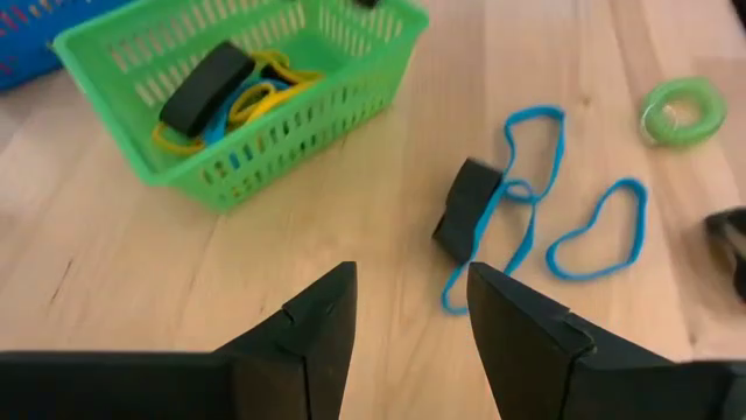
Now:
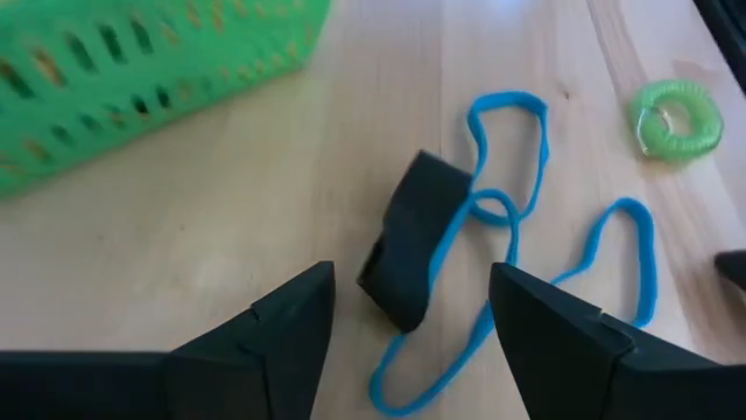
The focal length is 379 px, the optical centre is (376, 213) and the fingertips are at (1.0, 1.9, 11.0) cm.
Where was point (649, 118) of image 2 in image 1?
[655, 114]
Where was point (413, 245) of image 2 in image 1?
[462, 216]
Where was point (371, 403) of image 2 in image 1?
[442, 307]
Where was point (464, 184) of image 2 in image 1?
[497, 178]
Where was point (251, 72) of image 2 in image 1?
[358, 116]
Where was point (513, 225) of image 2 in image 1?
[533, 204]
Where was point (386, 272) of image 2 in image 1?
[446, 231]
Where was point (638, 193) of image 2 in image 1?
[641, 172]
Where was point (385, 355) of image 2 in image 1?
[448, 281]
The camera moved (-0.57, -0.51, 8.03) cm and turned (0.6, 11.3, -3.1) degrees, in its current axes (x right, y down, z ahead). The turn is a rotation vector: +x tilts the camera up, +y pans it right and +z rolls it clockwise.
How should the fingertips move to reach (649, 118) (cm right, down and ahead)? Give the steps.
Match in image 1: (655, 114)
Lens distortion: small
Corrected for the turn = (655, 114) rotated by (-0.6, -11.3, 3.1) degrees = (557, 141)
Disparity in x = 557 − 649 = -92 px
Pixels from centre = 557 − 376 = 181 px
Depth = (focal length × move right − pixels from centre × move ahead) ÷ disparity = (379 × (-0.57) − 181 × 8.03) ÷ (-92) = (-216.03 − 1453.43) ÷ (-92) = -1669.46 ÷ (-92) = 18.1 cm
Right of the camera ≈ 13.2 cm
Down from the camera ≈ -4.6 cm
Offset = (right, down, depth) − fingertips = (13.2, -4.6, 18.1) − (1.0, 1.9, 11.0) = (12.2, -6.5, 7.1) cm
Between the fingers? no
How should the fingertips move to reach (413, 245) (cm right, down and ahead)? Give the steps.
Match in image 1: (462, 216)
Lens distortion: small
Corrected for the turn = (462, 216) rotated by (-0.6, -11.3, 3.1) degrees = (385, 222)
Disparity in x = 385 − 413 = -28 px
Pixels from centre = 385 − 376 = 9 px
Depth = (focal length × move right − pixels from centre × move ahead) ÷ disparity = (379 × (-0.57) − 9 × 8.03) ÷ (-28) = (-216.03 − 72.27) ÷ (-28) = -288.3 ÷ (-28) = 10.3 cm
Right of the camera = (x − centre x) × depth ÷ focal length = (413 − 376) × 10.3 ÷ 379 = 1.0 cm
Down from the camera = (y − centre y) × depth ÷ focal length = (245 − 213) × 10.3 ÷ 379 = 0.9 cm
Offset = (right, down, depth) − fingertips = (1.0, 0.9, 10.3) − (1.0, 1.9, 11.0) = (0.0, -1.0, -0.7) cm
Between the fingers? maybe
